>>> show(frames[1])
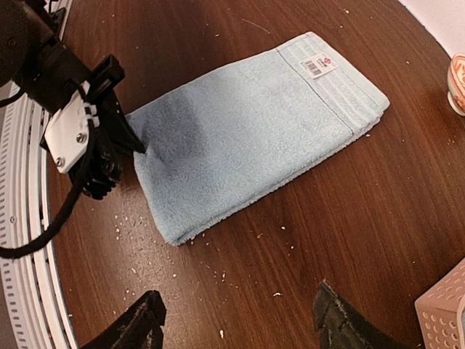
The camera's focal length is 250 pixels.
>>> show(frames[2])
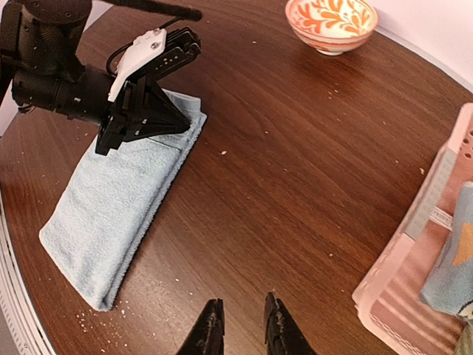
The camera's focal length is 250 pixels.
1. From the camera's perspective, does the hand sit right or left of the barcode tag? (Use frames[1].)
Left.
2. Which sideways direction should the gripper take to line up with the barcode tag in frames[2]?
Right.
